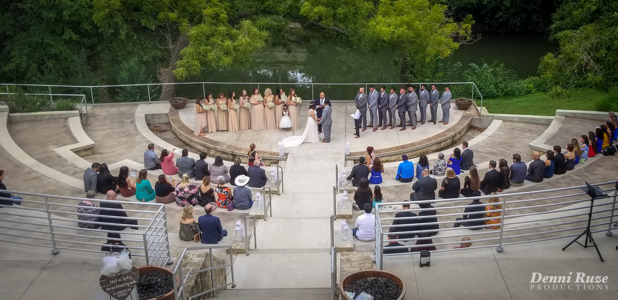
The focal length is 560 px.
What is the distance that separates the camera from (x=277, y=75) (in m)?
33.3

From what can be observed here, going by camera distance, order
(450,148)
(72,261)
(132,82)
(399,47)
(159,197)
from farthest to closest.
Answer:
(132,82) > (399,47) > (450,148) > (159,197) > (72,261)

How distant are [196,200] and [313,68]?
22.6 meters

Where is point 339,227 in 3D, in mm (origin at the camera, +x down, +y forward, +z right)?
(1720, 12352, 682)

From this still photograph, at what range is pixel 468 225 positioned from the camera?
37.6 feet

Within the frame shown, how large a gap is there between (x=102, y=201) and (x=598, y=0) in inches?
623

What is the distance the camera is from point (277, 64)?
3494 centimetres

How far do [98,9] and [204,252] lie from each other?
16004 mm

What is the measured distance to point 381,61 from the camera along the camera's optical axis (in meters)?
34.7

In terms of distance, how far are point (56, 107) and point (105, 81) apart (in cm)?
1019

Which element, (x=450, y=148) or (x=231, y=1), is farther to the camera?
(x=231, y=1)

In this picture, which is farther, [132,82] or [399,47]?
[132,82]

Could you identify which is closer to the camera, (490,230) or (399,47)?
(490,230)

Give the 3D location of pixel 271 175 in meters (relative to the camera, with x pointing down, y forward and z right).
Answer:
(0.67, 14.64, -1.00)

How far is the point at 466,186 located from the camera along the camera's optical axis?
1355cm

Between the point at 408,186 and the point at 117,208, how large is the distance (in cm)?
757

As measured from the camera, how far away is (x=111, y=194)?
1157 centimetres

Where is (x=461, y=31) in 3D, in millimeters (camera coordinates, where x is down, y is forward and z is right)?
(-4886, 22844, 6246)

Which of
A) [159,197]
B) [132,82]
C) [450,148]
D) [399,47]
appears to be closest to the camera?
[159,197]

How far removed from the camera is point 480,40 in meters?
42.2

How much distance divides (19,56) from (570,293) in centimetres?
2632

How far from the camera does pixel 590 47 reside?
52.5 feet

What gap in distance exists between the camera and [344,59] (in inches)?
1387
